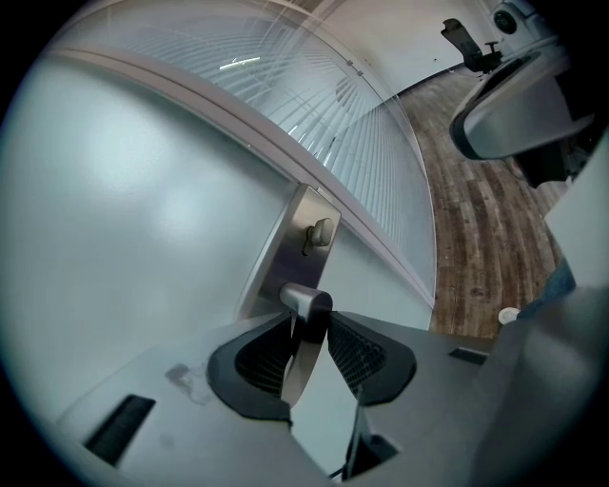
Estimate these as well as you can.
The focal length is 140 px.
[request] Guess how far point [257, 304] is from the lens.
[reply] 120mm
[request] Guess how far point [317, 216] is from the lens.
[reply] 142mm
[request] Guess how far point [226, 296] is from the lens.
[reply] 126mm
[request] Guess how far point [256, 250] is from the lens.
[reply] 150mm
[request] Guess how far point [378, 297] is from the lens.
[reply] 288mm
[request] Guess how far point [359, 342] is from the lens.
[reply] 64mm
[request] 70mm — is point [224, 174] closer than that to the camera? Reply YES or NO.
[reply] NO
